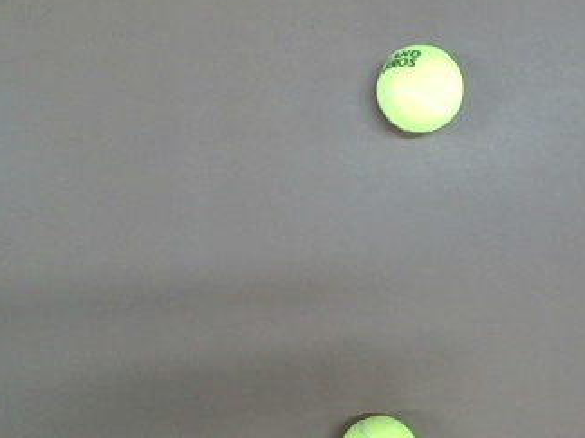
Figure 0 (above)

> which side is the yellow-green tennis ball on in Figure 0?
right
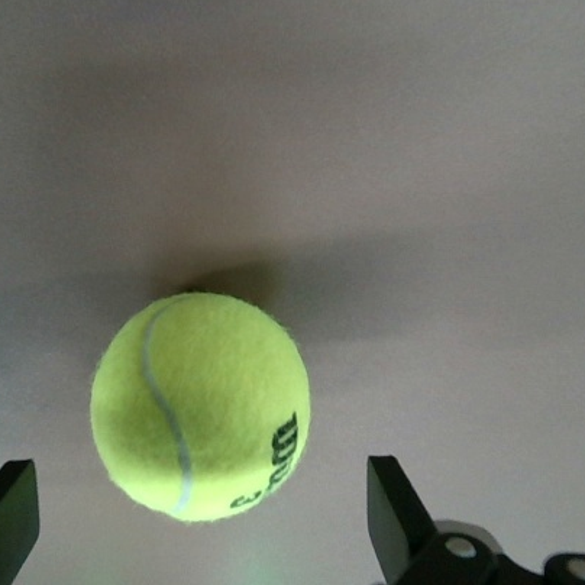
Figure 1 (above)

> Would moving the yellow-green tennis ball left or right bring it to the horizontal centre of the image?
right
